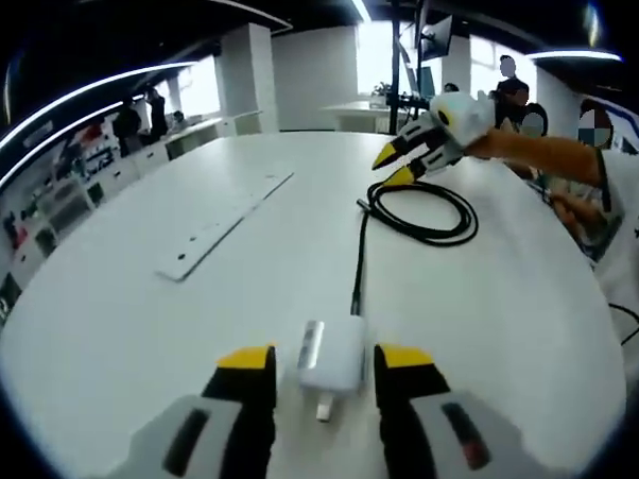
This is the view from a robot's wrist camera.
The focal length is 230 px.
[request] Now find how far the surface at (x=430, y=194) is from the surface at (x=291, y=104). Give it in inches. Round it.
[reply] Approximately 210 inches.
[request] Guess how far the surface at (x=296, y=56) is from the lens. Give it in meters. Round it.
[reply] Approximately 3.83 meters.
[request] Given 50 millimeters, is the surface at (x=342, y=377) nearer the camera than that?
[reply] No.
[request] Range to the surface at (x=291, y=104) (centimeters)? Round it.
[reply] Approximately 457 centimeters.
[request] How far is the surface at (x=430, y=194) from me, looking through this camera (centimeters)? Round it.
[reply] Approximately 33 centimeters.
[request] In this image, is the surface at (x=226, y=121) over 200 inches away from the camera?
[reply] No.
